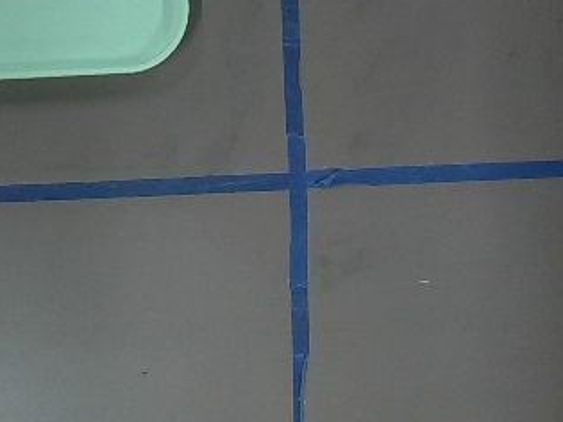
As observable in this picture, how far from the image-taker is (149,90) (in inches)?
18.83

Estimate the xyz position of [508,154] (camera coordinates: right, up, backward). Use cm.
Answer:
(13.0, 3.2, -50.0)

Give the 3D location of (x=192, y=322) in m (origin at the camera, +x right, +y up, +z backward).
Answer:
(-0.053, -0.066, -0.488)

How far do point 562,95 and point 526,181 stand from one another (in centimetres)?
5.2

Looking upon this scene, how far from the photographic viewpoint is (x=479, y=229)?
50.1 cm

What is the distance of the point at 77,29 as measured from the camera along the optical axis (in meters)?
0.471

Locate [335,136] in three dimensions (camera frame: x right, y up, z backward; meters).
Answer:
(0.030, 0.043, -0.490)

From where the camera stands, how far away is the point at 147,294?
48.5cm

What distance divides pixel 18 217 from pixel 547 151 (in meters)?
0.310

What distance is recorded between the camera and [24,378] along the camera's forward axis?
481 millimetres

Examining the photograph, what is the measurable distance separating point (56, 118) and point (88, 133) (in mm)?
20

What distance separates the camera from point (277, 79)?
485 millimetres

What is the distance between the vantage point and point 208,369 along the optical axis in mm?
491

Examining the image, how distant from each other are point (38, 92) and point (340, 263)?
0.202 metres

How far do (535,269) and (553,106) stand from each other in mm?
95

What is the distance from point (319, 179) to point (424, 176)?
6.1 cm

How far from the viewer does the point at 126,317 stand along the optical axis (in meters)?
0.485

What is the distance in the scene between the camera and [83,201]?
1.569 ft
